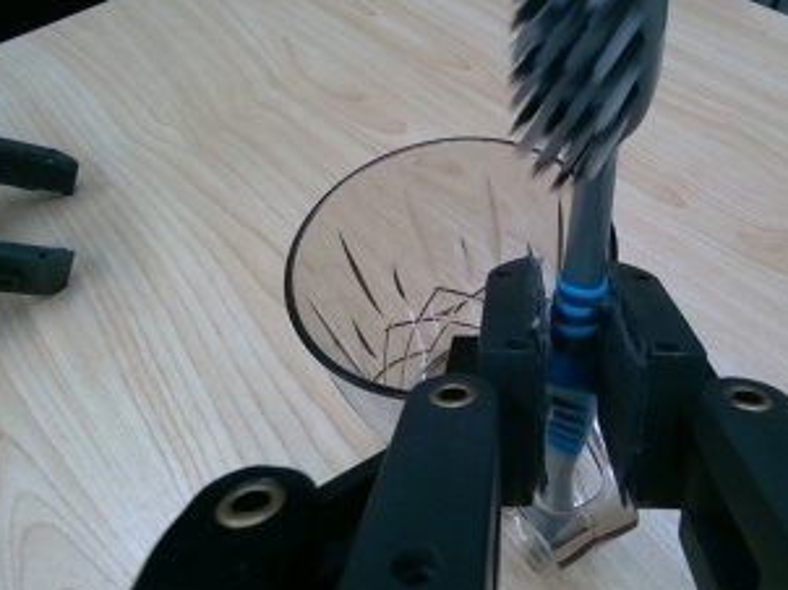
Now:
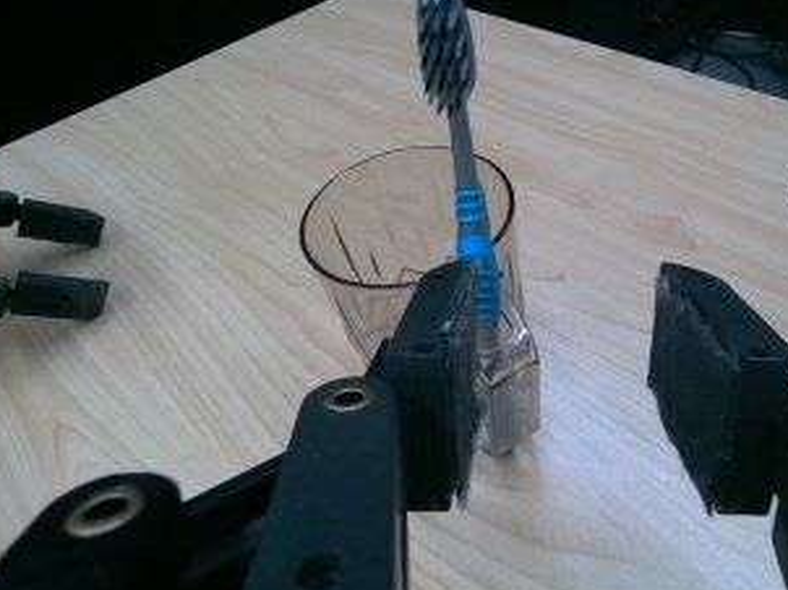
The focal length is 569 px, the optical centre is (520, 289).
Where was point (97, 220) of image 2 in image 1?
[69, 164]
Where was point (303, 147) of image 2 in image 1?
[326, 86]
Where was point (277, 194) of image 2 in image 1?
[289, 146]
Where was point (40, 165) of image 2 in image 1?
[17, 80]
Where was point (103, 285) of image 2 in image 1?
[64, 256]
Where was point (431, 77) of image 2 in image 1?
[536, 99]
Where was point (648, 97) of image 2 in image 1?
[759, 57]
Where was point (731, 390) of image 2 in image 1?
on the gripper
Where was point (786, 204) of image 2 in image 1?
out of view
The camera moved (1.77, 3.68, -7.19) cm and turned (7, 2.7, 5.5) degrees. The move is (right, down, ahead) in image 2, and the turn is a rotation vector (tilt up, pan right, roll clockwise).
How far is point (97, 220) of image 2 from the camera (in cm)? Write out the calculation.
Same point in image 1: (69, 164)
Lens distortion: small
With the camera's turn undone = (69, 164) rotated by (-7, -2.7, -5.5) degrees = (24, 278)
Disparity in x = 24 - 97 = -73 px
Pixels from centre = 24 - 520 = -496 px
Depth = (focal length * move right - pixels from centre * move ahead) / disparity = (569 * 1.77 - (-496) * (-7.19)) / (-73) = (1007.13 - 3566.24) / (-73) = -2559.11 / (-73) = 35.1 cm
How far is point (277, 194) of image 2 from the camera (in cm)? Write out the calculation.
Same point in image 1: (289, 146)
Lens distortion: small
With the camera's turn undone = (289, 146) rotated by (-7, -2.7, -5.5) degrees = (253, 240)
Disparity in y = 240 - 194 = 46 px
Pixels from centre = 240 - 289 = -49 px
Depth = (focal length * move down - pixels from centre * move ahead) / disparity = (569 * 3.68 - (-49) * (-7.19)) / 46 = (2093.92 - 352.31) / 46 = 1741.61 / 46 = 37.9 cm
